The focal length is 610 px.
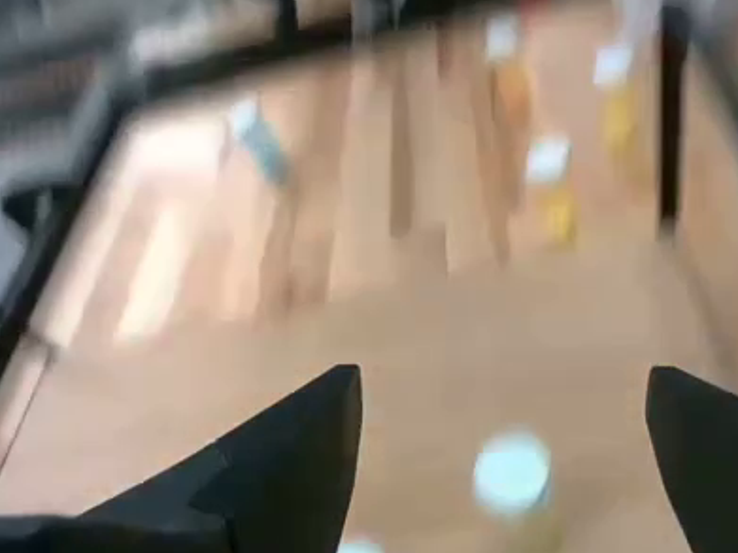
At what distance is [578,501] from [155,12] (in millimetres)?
3339

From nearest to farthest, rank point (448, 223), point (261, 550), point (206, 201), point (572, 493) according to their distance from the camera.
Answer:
point (261, 550), point (572, 493), point (448, 223), point (206, 201)

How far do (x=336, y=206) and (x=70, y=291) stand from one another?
24.4 cm

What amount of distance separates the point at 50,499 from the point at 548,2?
0.557 m

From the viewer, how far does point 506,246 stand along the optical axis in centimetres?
40.5

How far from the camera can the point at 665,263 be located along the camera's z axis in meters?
0.299

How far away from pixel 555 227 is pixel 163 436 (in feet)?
0.889

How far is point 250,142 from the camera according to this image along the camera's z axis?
1.717 ft

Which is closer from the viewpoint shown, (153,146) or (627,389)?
(627,389)

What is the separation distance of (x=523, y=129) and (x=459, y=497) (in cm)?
30.5

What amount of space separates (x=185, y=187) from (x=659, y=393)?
0.549 m

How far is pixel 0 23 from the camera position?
371.9 cm

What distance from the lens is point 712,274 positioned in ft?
1.096

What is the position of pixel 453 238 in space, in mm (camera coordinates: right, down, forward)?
(61, -27, 428)

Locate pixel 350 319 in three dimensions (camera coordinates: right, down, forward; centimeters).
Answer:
(-1.0, 2.5, 35.7)

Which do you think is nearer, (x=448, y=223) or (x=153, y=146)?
(x=448, y=223)

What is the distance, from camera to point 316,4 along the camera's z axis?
27.51 inches

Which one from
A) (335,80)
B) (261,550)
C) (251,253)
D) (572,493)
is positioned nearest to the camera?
(261,550)

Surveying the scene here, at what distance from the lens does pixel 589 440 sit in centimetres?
26.0

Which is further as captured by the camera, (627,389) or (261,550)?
(627,389)

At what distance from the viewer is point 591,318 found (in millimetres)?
298

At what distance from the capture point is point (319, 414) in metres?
0.085

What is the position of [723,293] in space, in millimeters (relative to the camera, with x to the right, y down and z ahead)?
(202, 10, 325)
